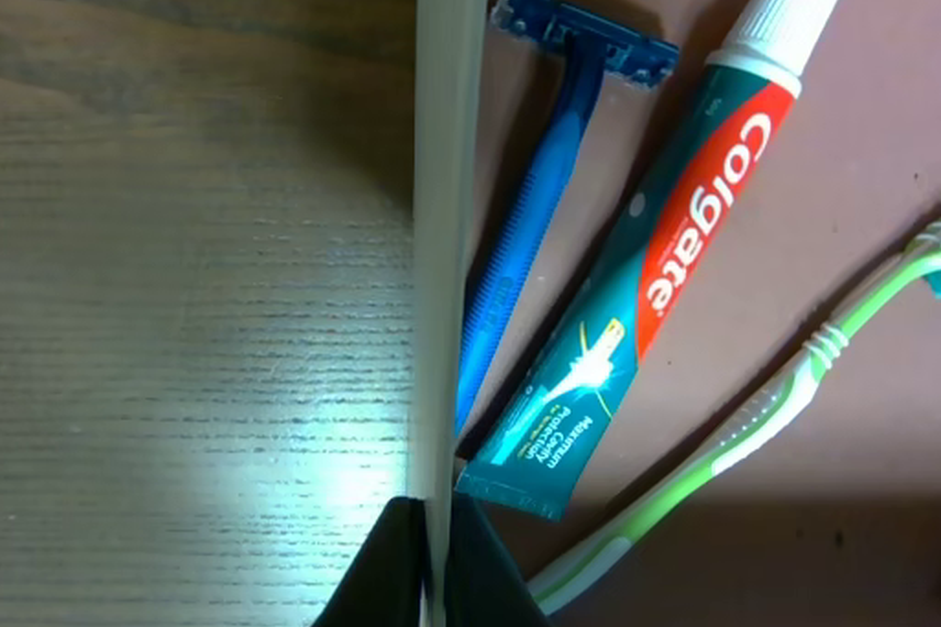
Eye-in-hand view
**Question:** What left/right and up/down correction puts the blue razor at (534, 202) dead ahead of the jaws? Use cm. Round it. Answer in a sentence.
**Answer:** Slide 3 centimetres right and 3 centimetres up.

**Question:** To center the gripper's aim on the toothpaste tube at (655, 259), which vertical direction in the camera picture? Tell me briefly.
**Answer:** Needs to go up.

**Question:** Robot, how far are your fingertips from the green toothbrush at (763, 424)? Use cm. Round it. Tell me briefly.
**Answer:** Around 12 centimetres to the green toothbrush at (763, 424).

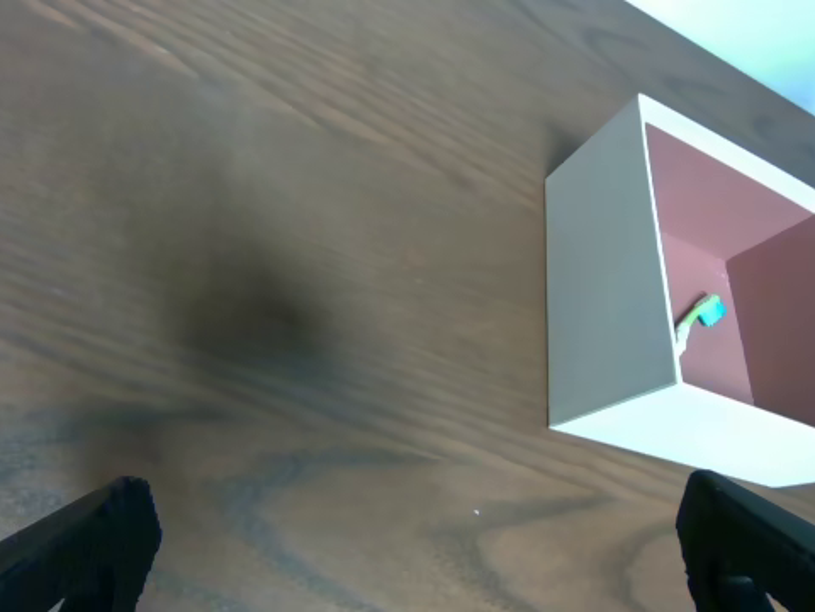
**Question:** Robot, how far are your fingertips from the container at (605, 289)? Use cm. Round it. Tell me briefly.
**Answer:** Around 25 centimetres to the container at (605, 289).

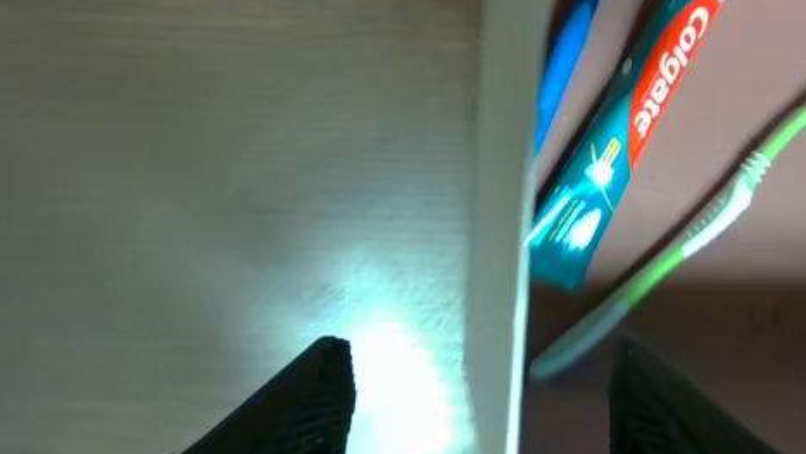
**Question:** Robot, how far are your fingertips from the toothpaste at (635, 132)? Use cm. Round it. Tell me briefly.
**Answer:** Around 14 centimetres to the toothpaste at (635, 132).

